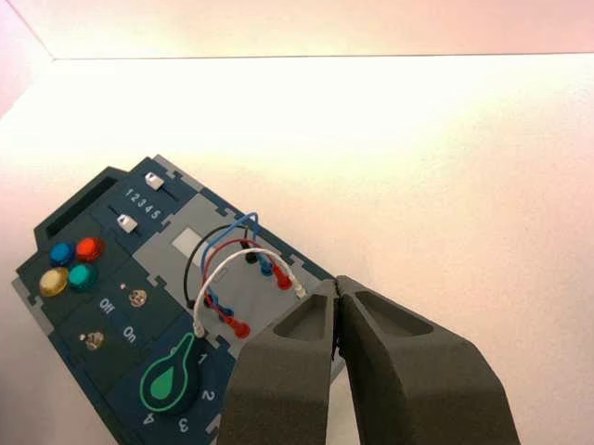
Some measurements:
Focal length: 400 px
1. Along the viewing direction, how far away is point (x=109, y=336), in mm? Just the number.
381
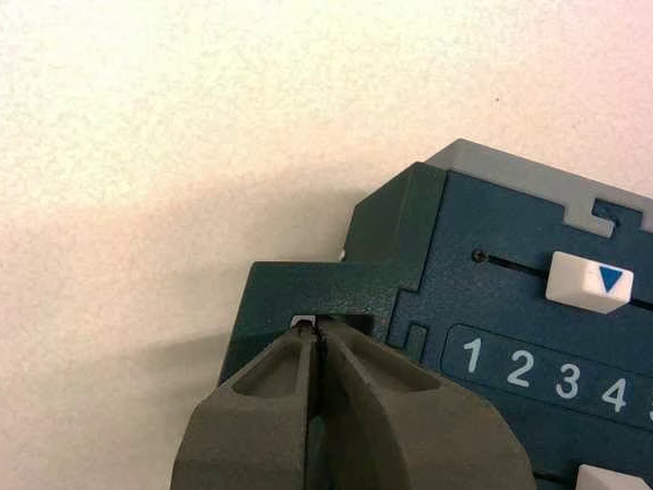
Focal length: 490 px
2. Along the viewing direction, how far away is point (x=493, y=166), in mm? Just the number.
150
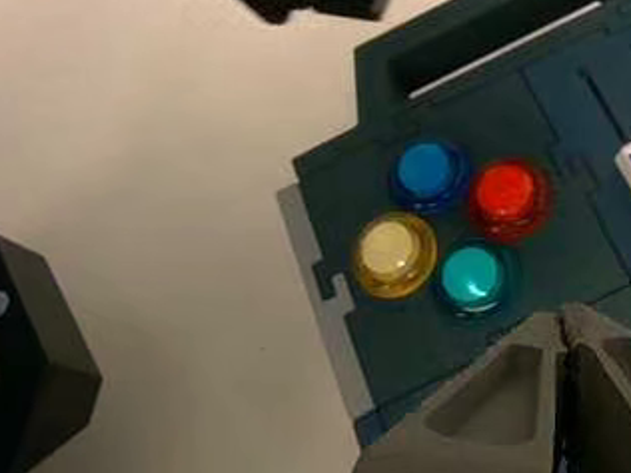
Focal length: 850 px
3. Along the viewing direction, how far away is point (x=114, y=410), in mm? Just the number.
448
